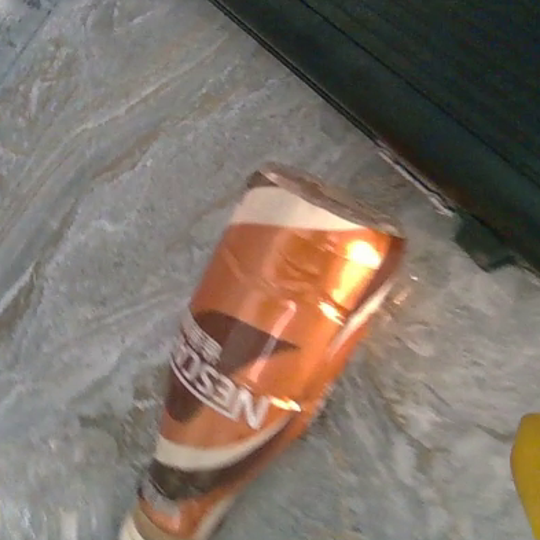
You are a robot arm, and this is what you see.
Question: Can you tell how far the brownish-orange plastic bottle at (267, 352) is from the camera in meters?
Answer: approximately 0.163 meters

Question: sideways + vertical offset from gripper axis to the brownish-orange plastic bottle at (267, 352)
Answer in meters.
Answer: right 0.005 meters; down 0.028 meters

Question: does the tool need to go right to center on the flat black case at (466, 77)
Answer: yep

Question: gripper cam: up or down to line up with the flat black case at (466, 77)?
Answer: up

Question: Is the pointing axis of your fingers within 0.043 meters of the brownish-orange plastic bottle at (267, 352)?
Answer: yep

